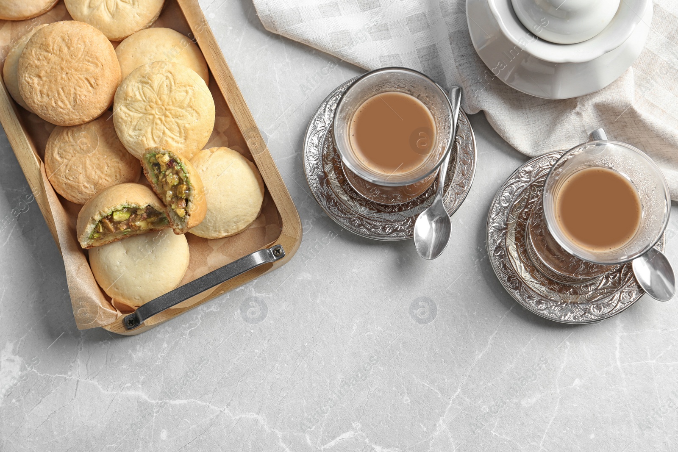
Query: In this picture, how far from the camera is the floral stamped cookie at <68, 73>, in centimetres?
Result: 38.0
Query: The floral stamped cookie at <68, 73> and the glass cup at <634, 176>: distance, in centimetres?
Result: 37.5
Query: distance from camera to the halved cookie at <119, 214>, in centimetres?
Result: 37.1
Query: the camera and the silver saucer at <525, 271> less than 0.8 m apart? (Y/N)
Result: Y
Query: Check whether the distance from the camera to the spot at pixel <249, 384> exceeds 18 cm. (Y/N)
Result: Y
